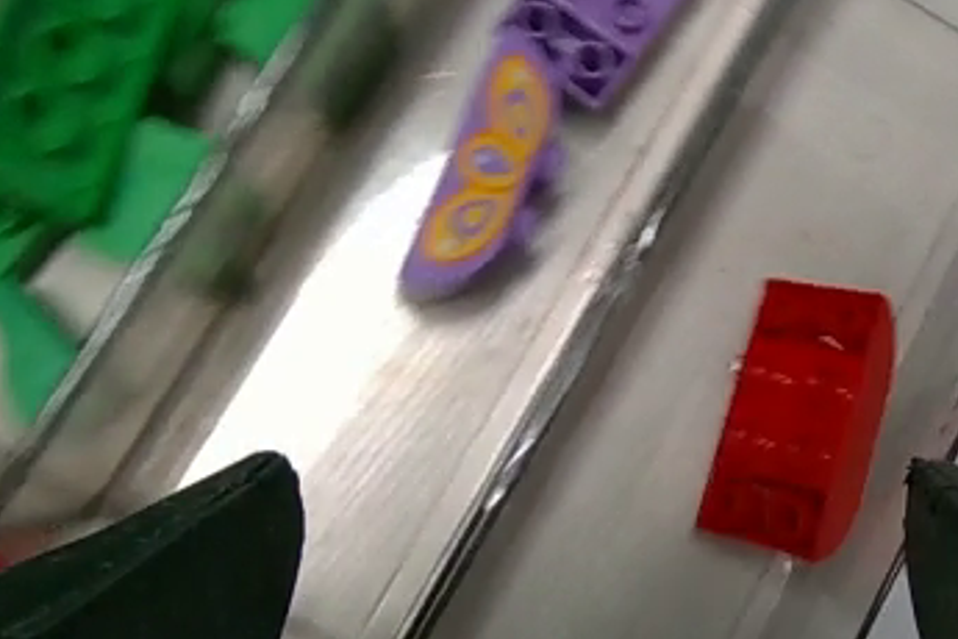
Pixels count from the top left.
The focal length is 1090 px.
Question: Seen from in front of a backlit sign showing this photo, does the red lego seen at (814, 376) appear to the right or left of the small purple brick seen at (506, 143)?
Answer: Right

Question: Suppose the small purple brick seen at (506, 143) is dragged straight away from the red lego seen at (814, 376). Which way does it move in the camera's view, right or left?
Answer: Left

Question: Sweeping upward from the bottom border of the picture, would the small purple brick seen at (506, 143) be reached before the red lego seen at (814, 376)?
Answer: No

